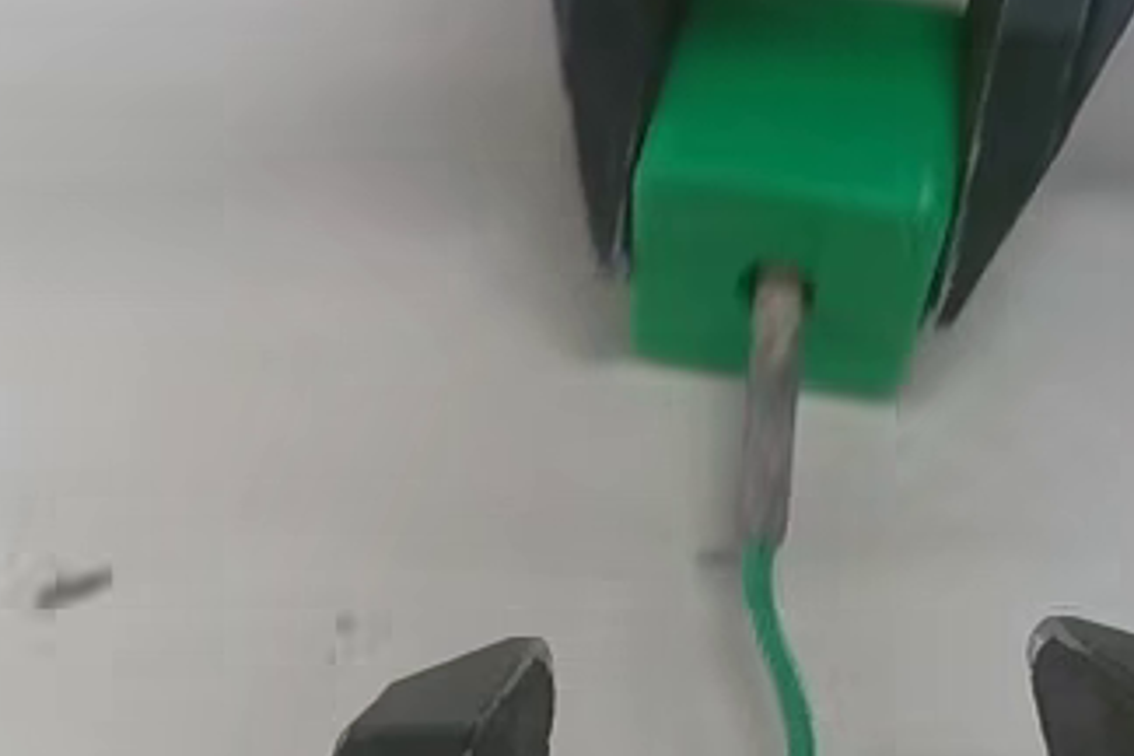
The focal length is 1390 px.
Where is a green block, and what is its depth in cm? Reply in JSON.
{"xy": [799, 148], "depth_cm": 12.4}
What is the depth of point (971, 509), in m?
0.134
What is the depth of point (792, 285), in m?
0.129
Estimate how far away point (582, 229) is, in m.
0.151
